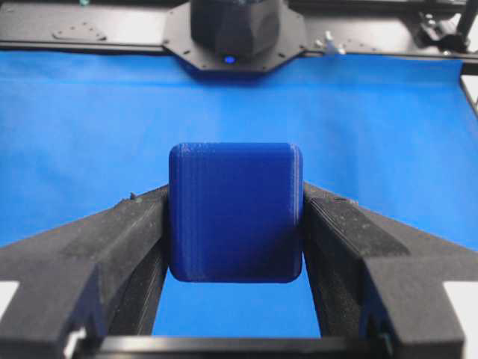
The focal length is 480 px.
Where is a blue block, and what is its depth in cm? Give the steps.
Location: (236, 194)
Opposite edges: (236, 143), (236, 282)
Size in the image = 282 − 143 = 139 px
Physical size ≈ 4.0 cm
Depth = focal length × physical size / size in the image = 480 × 4.0 / 139 = 13.8 cm
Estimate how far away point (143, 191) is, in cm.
50.8
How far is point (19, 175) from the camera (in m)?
0.519
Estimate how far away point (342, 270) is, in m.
0.109
